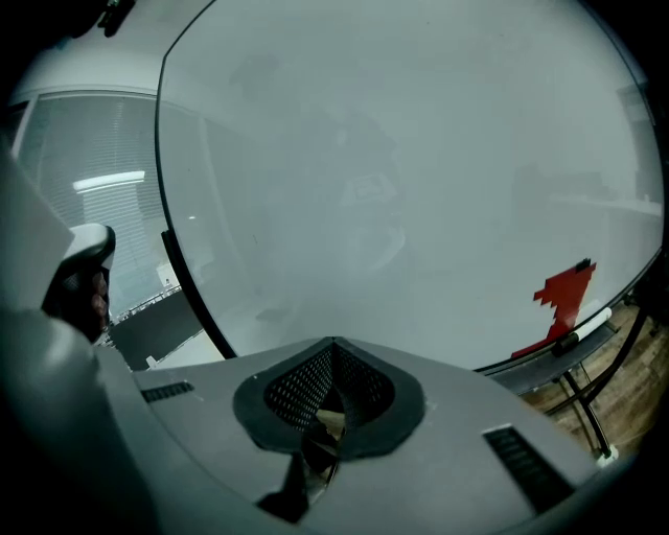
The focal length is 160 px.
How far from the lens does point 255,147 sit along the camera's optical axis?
112 millimetres

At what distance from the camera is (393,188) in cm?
9.7

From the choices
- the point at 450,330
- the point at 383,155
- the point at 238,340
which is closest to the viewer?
the point at 383,155

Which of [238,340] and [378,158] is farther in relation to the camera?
[238,340]

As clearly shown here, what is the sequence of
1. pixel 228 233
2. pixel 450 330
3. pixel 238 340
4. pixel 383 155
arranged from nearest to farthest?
pixel 383 155
pixel 450 330
pixel 228 233
pixel 238 340

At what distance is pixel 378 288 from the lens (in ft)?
0.41

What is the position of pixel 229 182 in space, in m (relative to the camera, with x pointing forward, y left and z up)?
(0.130, 0.106, 0.081)

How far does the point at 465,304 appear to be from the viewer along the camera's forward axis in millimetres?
108

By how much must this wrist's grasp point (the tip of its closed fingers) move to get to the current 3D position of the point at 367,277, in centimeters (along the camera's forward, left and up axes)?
(1.8, -3.2, 4.2)

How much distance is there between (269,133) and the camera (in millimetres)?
104

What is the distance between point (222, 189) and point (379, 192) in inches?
6.10

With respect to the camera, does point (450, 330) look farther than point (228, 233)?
No

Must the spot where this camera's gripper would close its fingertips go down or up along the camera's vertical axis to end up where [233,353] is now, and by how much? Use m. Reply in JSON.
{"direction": "down", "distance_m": 0.123}

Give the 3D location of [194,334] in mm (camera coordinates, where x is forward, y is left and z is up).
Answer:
(572, 680, -343)

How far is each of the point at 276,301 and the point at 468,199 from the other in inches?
7.61

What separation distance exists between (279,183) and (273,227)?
3.8 centimetres

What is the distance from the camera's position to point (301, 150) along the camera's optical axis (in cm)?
10.4

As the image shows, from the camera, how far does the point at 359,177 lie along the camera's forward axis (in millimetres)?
101

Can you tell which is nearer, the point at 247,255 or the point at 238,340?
the point at 247,255

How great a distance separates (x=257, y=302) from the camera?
174 mm

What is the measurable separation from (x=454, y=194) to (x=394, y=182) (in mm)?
42

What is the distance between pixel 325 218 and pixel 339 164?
0.134ft

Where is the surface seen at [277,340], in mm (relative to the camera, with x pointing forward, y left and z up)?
(189, 77, -101)

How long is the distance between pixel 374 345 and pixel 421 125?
0.19m

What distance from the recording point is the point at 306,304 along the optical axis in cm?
15.3

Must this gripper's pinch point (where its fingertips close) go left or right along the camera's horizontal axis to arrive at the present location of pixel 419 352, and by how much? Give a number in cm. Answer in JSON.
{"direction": "right", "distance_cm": 9.1}

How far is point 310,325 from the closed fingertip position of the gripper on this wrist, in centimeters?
6.0
